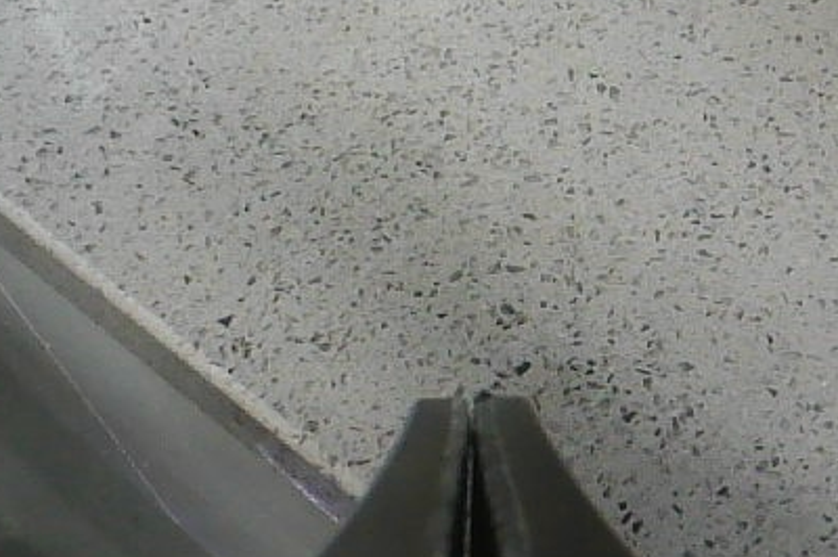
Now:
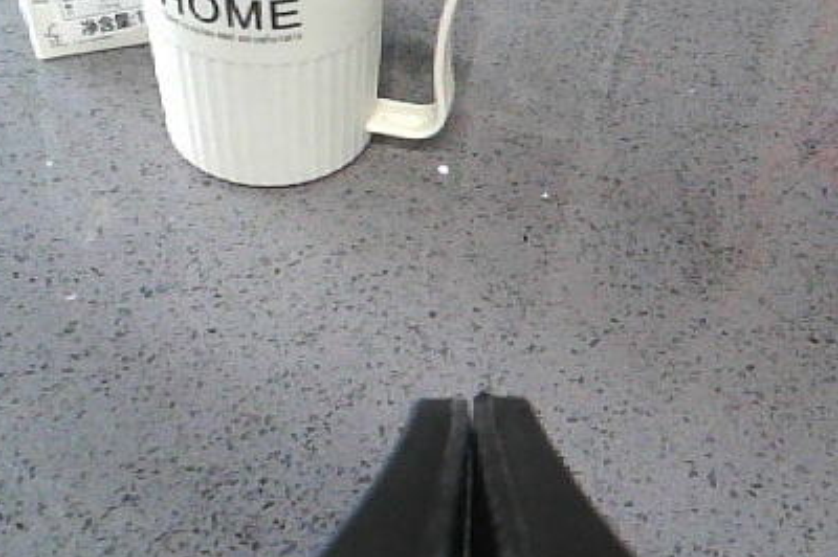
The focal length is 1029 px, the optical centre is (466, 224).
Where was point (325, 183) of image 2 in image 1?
out of view
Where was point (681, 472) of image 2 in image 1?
out of view
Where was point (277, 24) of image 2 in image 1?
out of view
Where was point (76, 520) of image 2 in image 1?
[252, 133]
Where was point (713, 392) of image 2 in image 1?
out of view
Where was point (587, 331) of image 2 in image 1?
out of view
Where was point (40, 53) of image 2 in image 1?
out of view
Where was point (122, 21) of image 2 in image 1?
out of view
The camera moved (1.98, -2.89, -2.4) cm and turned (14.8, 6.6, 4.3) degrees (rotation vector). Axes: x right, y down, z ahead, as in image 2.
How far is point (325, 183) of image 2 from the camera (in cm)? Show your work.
In image 1: out of view, so can't triangulate
Depth by eye: about 36.6 cm
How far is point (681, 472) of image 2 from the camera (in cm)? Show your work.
In image 1: out of view, so can't triangulate
Depth by eye: about 29.1 cm
